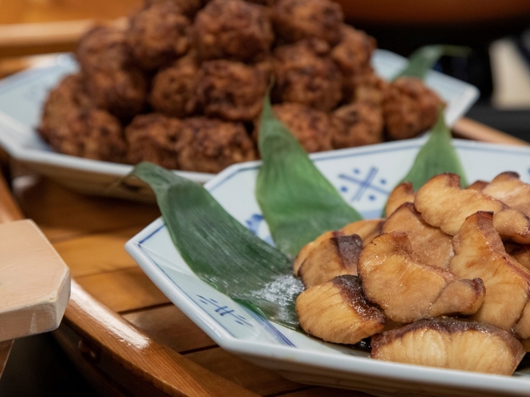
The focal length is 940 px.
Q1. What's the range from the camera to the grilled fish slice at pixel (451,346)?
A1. Around 15.9 in.

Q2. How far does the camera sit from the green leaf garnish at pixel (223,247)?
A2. Around 19.5 in.

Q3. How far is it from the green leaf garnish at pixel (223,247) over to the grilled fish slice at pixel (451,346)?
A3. Around 5.8 in.

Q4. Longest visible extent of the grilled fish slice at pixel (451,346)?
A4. Around 2.6 in.

